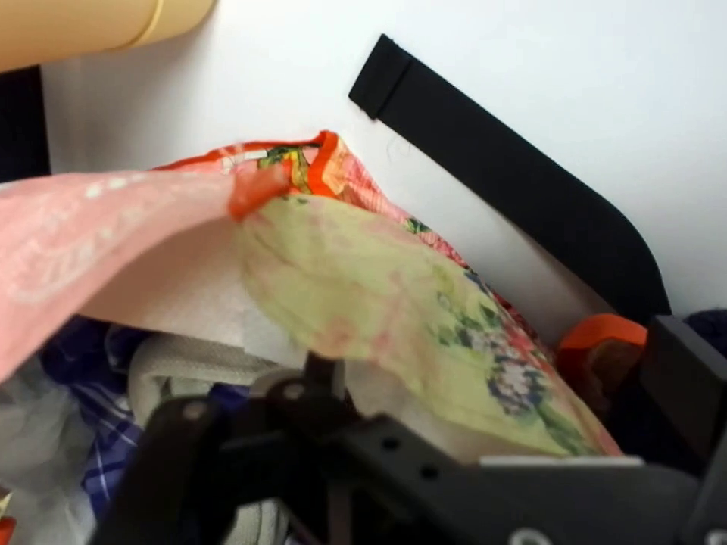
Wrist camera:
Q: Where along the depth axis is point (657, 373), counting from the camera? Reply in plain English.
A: It's about 5.8 in away.
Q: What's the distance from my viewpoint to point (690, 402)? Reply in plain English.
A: About 5.2 in.
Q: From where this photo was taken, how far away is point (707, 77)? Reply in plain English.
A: Point (707, 77) sits about 9.3 in away.
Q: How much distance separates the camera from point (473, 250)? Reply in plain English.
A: It's about 12.5 in away.
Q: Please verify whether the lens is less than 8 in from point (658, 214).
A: no
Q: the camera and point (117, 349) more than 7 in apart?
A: yes
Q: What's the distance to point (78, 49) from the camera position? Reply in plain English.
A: The depth is 10.0 in.
